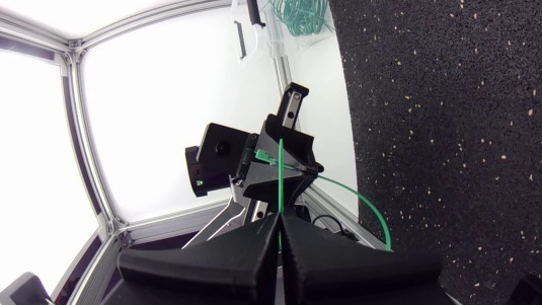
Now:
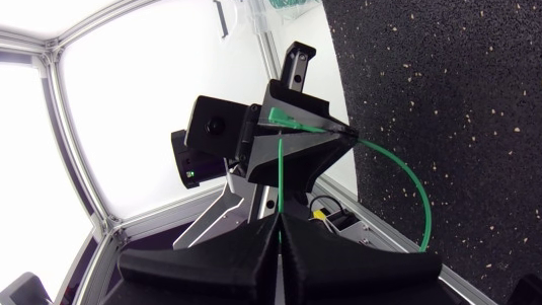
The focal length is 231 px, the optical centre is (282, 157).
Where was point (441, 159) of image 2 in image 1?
[435, 184]
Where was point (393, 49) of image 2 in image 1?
[397, 81]
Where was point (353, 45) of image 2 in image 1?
[361, 75]
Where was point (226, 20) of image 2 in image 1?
[245, 42]
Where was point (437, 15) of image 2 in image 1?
[436, 52]
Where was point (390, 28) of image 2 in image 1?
[395, 62]
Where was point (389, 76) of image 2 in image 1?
[392, 106]
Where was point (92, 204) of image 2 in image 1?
[100, 204]
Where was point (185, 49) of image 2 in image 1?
[204, 65]
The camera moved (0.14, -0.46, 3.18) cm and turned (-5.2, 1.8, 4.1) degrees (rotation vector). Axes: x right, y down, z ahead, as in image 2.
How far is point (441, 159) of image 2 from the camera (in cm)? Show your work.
Same point in image 1: (435, 184)
Lens distortion: too large to triangulate
Estimated depth ≈ 24.4 cm
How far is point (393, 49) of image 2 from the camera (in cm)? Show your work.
Same point in image 1: (397, 81)
Lens distortion: too large to triangulate
Estimated depth ≈ 25.5 cm
